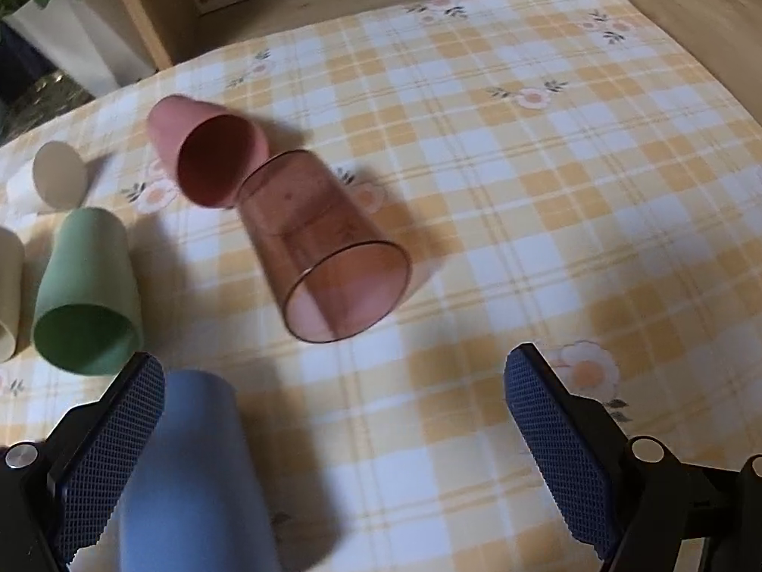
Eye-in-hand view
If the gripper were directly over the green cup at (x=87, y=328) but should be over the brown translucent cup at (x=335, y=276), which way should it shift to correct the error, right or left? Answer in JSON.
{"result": "right"}
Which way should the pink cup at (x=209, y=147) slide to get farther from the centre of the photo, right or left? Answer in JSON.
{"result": "left"}
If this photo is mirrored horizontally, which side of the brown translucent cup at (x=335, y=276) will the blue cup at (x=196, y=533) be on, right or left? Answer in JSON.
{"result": "right"}
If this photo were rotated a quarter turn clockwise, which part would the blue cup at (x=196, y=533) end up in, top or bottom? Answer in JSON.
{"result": "top"}
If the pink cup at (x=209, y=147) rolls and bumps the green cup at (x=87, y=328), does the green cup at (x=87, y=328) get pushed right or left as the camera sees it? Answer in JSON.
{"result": "left"}
